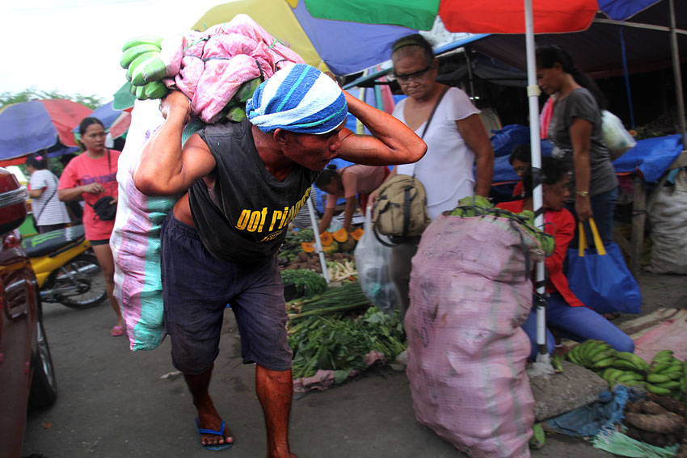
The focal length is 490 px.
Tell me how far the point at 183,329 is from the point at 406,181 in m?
1.63

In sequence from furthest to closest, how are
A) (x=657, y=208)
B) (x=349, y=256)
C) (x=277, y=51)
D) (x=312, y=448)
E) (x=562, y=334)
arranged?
1. (x=349, y=256)
2. (x=657, y=208)
3. (x=562, y=334)
4. (x=312, y=448)
5. (x=277, y=51)

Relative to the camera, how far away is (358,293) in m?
4.57

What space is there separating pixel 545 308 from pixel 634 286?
1064 mm

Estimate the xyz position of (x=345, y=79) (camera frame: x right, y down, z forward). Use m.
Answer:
(0.03, -2.02, 6.58)

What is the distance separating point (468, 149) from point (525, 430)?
5.65 ft

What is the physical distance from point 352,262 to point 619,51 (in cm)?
416

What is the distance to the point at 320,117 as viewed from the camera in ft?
5.25

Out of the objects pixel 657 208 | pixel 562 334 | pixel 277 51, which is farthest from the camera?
pixel 657 208

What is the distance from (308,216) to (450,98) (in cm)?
464

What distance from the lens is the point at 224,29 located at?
6.86 feet

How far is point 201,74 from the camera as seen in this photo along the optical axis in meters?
1.85

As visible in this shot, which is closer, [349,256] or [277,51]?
[277,51]

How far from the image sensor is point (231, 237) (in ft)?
6.64

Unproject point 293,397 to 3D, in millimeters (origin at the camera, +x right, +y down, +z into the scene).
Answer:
(-323, 1097, 3168)

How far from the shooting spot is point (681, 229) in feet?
15.0

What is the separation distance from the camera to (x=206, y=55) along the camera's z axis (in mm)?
1942

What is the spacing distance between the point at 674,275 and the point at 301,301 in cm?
372

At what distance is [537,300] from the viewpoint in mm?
2797

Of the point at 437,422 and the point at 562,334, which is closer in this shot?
the point at 437,422

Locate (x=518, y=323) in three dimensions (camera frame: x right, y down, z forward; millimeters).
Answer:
(838, 453, 2336)

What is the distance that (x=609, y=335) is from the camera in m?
2.91

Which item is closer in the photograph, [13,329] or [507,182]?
[13,329]
